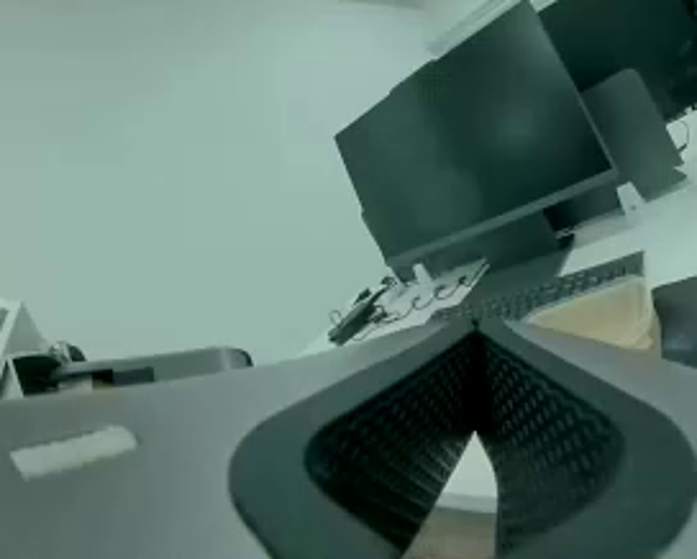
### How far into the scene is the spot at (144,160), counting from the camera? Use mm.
1631

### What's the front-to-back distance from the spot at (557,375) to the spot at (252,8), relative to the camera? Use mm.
1976

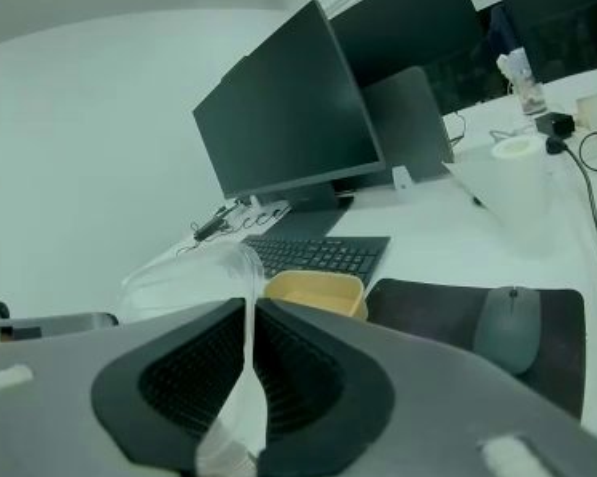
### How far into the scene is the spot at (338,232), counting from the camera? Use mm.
528

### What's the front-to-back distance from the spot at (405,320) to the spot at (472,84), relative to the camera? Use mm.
194

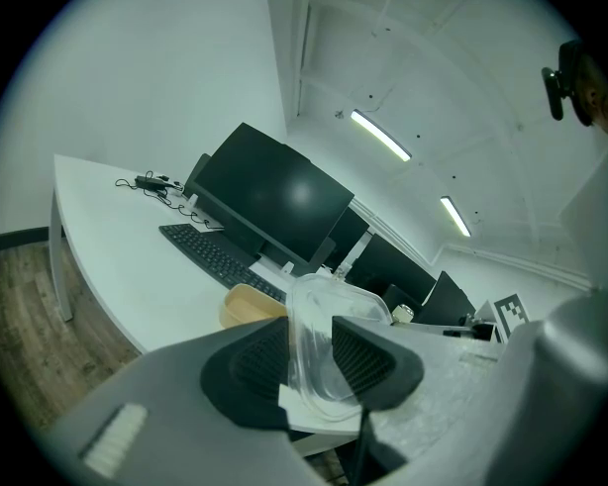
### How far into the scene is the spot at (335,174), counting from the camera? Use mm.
2874

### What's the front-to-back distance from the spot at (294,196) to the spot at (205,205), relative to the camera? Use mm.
141

